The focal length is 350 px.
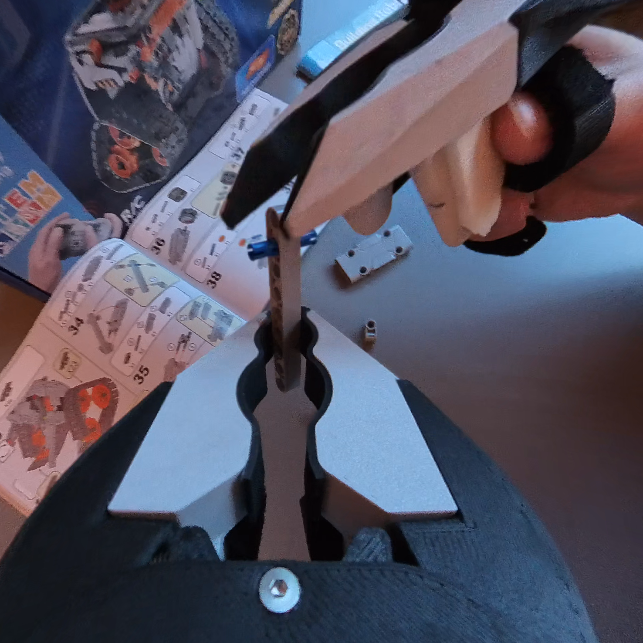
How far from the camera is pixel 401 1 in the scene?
36.3 centimetres

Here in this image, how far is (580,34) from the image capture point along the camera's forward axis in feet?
0.48

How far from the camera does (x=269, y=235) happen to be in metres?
0.11

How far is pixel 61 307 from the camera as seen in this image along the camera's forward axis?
0.747ft

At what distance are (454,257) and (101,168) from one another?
0.827ft

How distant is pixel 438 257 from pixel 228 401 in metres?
0.24

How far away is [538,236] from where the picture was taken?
190 mm

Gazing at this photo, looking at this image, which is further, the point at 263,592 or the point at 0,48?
the point at 0,48

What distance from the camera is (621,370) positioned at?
26.3 cm

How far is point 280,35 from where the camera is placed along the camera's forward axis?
31.1cm

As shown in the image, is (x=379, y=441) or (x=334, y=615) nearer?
(x=334, y=615)

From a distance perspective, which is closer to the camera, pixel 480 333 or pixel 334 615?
pixel 334 615

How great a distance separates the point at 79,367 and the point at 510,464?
29.6 centimetres

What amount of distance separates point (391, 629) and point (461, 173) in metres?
0.10

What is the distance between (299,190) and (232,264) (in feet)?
0.61

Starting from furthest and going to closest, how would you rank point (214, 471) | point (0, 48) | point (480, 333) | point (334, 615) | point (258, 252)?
point (480, 333) > point (0, 48) > point (258, 252) > point (214, 471) > point (334, 615)

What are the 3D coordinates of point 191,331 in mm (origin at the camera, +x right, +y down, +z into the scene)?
(-89, 8, 228)

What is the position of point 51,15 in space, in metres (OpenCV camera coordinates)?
(-0.120, -0.133, 0.153)

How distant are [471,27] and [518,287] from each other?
22.1 centimetres

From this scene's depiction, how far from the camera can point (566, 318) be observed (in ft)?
0.90

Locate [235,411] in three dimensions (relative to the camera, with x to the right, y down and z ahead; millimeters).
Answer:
(-22, 22, 83)

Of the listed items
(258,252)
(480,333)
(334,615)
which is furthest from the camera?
(480,333)

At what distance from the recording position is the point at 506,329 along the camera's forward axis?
0.876ft
